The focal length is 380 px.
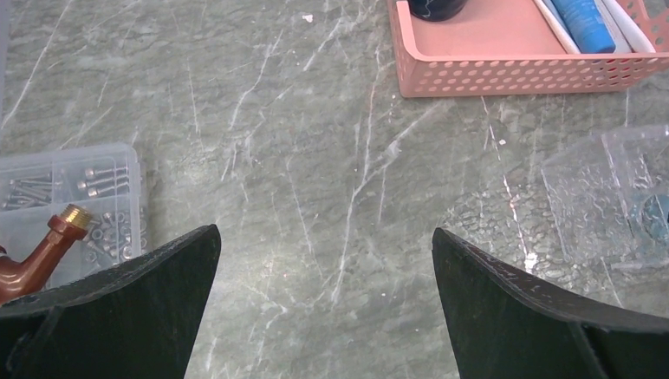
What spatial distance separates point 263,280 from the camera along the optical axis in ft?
1.154

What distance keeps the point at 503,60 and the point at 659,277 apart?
27.6 cm

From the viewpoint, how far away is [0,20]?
1.343ft

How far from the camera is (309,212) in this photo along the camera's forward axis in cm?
37.1

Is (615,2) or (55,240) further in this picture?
(615,2)

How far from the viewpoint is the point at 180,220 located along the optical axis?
362 mm

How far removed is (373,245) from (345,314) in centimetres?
7.0

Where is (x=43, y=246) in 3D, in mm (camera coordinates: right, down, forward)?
(-221, 43, 284)

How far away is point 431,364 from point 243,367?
171 millimetres

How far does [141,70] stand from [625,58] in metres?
0.482

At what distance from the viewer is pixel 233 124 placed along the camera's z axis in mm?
391

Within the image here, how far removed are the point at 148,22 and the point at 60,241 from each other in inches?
10.31

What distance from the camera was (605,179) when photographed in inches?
15.69

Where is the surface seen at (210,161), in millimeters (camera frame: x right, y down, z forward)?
(-125, -28, 379)

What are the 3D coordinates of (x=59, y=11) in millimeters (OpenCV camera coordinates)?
(-305, -197, 415)

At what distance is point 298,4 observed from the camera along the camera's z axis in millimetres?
436

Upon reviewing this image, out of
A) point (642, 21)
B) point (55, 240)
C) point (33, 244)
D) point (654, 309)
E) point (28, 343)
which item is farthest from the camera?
point (642, 21)

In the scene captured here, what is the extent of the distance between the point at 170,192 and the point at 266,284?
13.2 centimetres

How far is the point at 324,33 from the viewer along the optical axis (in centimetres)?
42.7

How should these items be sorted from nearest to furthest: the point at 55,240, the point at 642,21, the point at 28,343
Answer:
the point at 28,343 < the point at 55,240 < the point at 642,21

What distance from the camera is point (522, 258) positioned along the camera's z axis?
370 mm

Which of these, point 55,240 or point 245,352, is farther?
point 245,352
